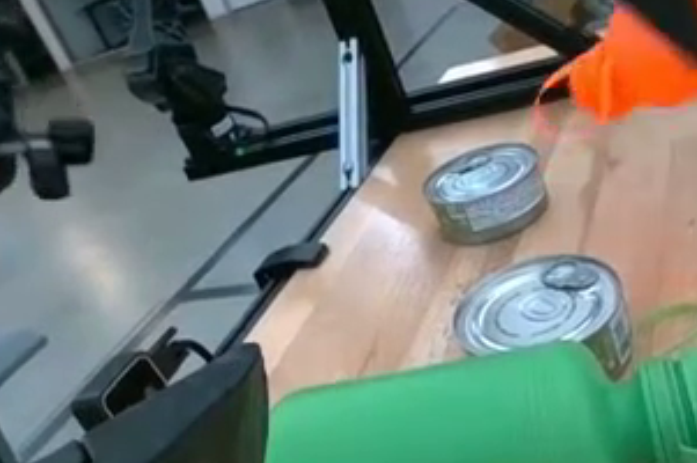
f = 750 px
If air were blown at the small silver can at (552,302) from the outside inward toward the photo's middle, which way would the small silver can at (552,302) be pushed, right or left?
Left

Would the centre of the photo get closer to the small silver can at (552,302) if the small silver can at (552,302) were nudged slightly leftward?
Yes

